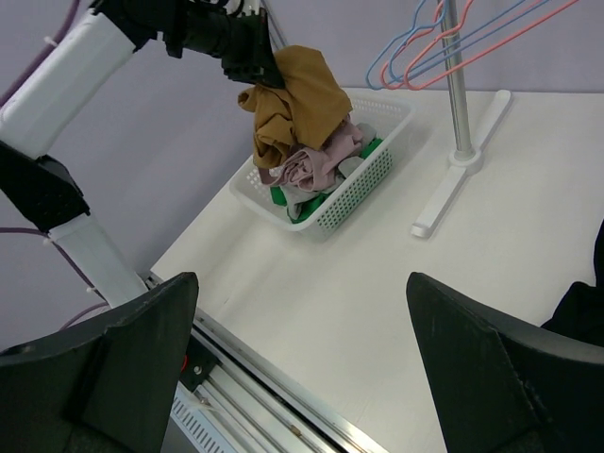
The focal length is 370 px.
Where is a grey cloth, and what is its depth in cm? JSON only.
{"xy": [346, 167], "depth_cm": 67.4}
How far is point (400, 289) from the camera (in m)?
0.594
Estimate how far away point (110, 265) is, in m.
0.527
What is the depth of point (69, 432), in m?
0.069
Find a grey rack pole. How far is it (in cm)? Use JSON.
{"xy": [456, 79], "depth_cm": 54.7}
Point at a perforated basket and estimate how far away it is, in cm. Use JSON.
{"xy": [389, 113], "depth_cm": 74.7}
